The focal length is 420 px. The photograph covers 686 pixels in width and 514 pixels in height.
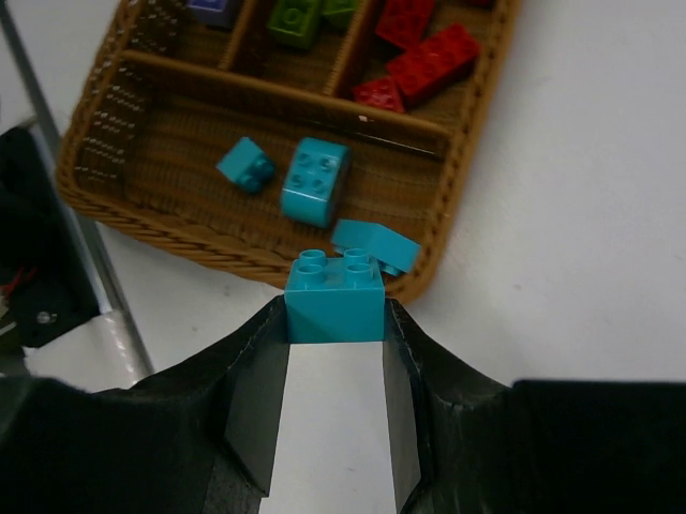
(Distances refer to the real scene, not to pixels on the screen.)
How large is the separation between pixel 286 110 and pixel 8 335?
30.7 cm

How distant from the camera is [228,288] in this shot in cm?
33.9

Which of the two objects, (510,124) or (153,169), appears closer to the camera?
(510,124)

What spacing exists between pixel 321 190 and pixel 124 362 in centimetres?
21.7

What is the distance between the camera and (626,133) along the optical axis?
1.011 ft

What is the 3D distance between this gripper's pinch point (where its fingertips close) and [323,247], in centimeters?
17.4

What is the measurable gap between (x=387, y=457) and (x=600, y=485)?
11.80 inches

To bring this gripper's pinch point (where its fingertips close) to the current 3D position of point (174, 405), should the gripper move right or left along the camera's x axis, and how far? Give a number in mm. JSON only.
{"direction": "left", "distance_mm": 18}

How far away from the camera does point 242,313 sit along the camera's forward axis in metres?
0.334

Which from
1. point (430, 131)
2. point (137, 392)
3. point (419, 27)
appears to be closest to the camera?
point (137, 392)

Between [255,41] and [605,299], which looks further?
[255,41]

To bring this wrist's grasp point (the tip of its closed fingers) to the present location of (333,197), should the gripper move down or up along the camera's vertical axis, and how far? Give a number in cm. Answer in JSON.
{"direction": "up", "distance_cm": 5.9}

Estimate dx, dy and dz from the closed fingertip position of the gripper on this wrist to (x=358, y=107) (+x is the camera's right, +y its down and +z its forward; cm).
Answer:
(1.0, -11.6, 12.8)

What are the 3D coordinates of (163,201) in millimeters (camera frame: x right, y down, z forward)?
(-156, -44, 347)

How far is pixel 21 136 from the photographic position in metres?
0.386

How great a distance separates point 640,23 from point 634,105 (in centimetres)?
6.8

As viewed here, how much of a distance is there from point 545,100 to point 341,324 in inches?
10.98

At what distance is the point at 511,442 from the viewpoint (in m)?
0.036

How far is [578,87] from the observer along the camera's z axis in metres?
0.319

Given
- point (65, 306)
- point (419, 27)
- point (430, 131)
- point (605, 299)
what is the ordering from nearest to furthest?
point (430, 131), point (605, 299), point (419, 27), point (65, 306)

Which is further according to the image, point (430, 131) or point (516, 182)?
point (516, 182)

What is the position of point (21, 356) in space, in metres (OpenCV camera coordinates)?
(-0.282, 0.087, 0.356)

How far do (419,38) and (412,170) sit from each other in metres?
0.101

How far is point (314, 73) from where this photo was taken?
348 millimetres

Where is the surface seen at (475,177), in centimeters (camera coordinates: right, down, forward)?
(9.5, -5.9, 32.1)

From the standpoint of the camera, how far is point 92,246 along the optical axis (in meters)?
0.362

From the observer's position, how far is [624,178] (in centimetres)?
30.3
